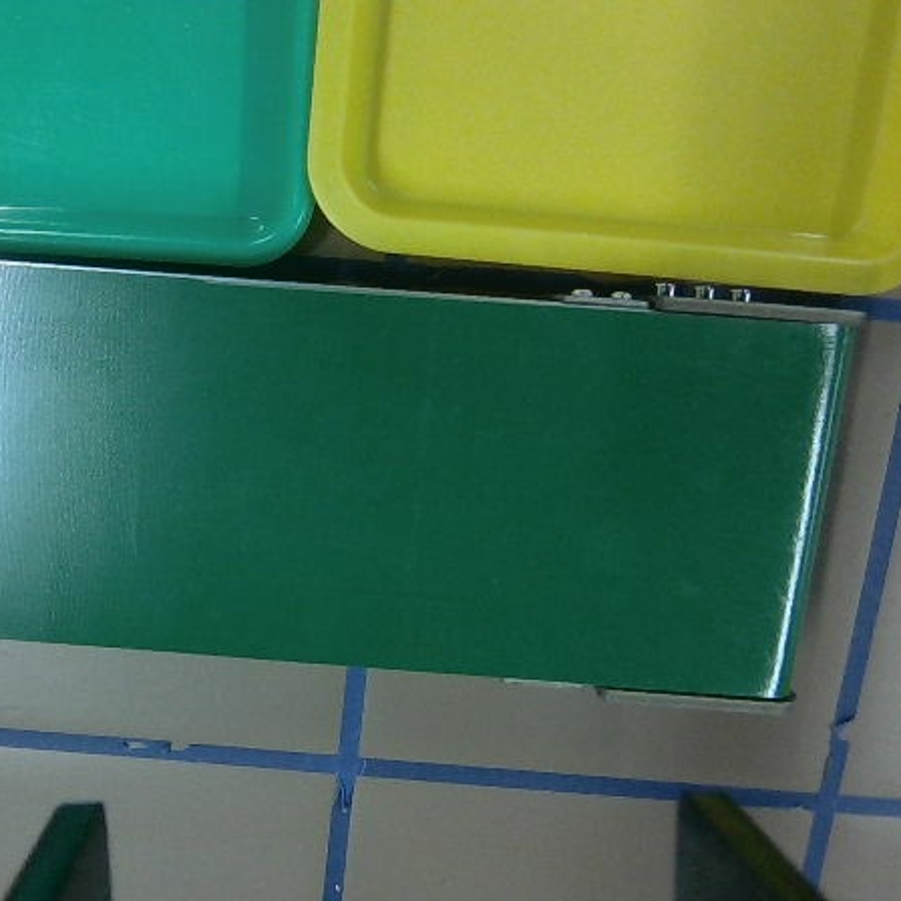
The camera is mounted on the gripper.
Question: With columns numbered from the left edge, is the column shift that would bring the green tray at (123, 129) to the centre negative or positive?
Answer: positive

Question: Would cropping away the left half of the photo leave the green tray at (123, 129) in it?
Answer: no

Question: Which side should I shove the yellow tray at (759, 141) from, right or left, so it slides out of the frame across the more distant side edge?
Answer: right

